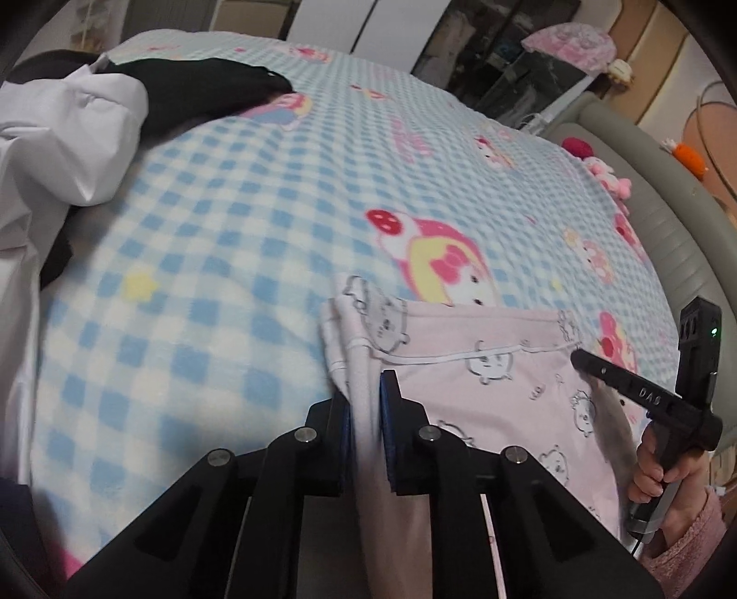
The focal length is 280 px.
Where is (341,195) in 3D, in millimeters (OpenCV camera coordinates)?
(-16, -89, 218)

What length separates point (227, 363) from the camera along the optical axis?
10.0 cm

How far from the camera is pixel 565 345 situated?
0.673 ft

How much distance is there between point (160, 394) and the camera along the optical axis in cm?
8.1

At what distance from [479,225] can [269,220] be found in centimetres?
23.1

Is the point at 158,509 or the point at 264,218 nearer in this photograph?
the point at 158,509

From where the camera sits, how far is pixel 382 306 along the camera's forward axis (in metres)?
0.142

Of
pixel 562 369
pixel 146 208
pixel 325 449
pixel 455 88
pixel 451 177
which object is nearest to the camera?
pixel 325 449

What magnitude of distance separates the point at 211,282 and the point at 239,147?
161mm

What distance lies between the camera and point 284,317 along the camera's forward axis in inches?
5.02

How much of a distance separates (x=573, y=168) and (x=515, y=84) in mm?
1369

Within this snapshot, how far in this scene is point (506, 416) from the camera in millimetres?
133

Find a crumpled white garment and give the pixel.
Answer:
[69,138]

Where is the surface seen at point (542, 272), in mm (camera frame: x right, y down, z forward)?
(220, -40, 292)

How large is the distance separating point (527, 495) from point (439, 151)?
1.543 feet

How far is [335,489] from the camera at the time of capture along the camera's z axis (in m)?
0.066

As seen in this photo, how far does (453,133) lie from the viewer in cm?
51.4

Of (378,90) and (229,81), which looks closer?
(229,81)

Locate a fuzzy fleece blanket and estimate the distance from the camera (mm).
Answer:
[239, 258], 141 mm
